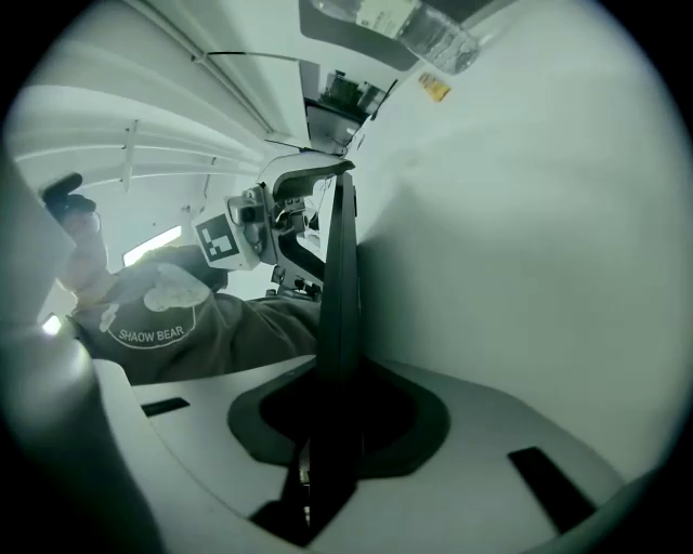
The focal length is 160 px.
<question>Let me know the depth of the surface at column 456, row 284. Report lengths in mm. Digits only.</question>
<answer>95</answer>
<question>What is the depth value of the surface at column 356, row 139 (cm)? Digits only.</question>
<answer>60.0</answer>
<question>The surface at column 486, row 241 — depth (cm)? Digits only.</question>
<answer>8.1</answer>
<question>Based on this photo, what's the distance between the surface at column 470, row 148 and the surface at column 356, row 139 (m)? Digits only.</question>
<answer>0.712</answer>
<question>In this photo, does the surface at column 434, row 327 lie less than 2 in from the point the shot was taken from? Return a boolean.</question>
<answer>False</answer>
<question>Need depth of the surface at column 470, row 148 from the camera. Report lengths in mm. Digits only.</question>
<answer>94</answer>
